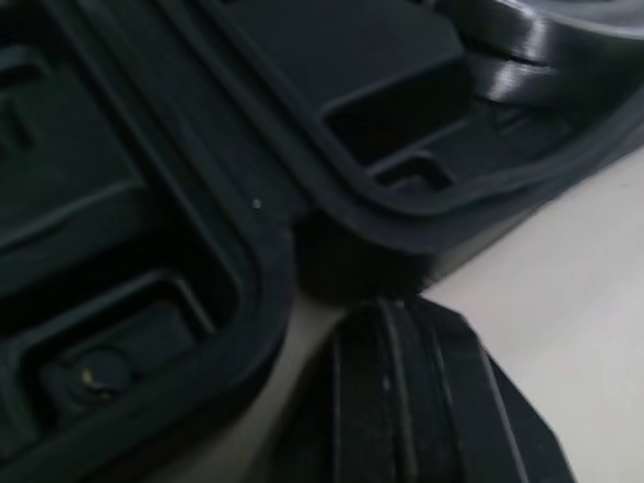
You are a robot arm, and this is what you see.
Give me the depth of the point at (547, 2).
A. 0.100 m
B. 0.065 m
A. 0.100 m

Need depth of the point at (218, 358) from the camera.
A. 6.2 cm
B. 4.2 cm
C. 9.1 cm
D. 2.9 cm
A. 6.2 cm

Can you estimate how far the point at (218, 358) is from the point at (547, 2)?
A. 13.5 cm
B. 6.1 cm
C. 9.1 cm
C. 9.1 cm

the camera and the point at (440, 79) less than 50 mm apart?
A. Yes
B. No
B. No

